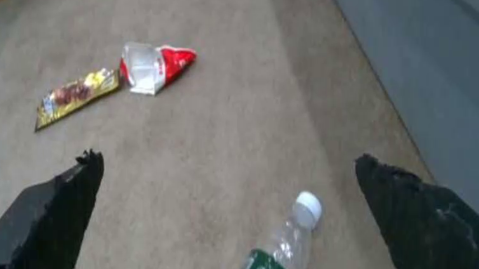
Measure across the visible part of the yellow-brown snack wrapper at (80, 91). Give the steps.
Physical size ≈ 19.4 cm
Edges: (36, 114), (117, 73)
Size in pixels = √((117 - 36)² + (114 - 73)²) = 91 px
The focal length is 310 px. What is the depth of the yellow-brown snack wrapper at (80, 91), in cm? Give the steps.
Depth = focal length · physical size / size in pixels = 310 · 19.4 / 91 = 66.1 cm
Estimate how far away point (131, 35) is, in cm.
79.4
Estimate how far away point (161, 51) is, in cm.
62.2
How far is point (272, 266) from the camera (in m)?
0.32
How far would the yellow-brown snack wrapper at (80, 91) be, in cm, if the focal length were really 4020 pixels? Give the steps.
Depth = focal length · physical size / size in pixels = 4020 · 19.4 / 91 = 857.0 cm
